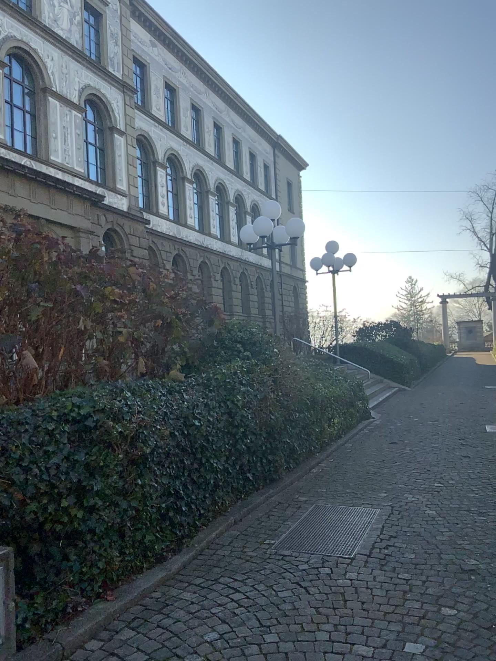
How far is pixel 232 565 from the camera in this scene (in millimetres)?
4055

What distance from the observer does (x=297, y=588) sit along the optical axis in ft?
12.0

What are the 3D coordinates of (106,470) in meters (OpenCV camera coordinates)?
(-0.95, 0.99, 3.71)

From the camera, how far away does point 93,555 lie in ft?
11.6

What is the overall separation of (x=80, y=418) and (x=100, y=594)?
1122 millimetres

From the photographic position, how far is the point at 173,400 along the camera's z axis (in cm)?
478

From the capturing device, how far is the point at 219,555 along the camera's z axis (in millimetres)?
4246

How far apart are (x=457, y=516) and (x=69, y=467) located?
3.41 m

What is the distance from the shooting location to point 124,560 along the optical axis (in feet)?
12.2

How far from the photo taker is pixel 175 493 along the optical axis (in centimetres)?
460

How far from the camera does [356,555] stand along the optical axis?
4168 mm

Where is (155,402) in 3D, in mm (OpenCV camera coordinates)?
(-739, 640, 4438)

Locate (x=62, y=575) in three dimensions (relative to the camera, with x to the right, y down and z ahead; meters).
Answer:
(-1.13, 1.54, 3.36)

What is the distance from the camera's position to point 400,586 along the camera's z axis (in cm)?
366
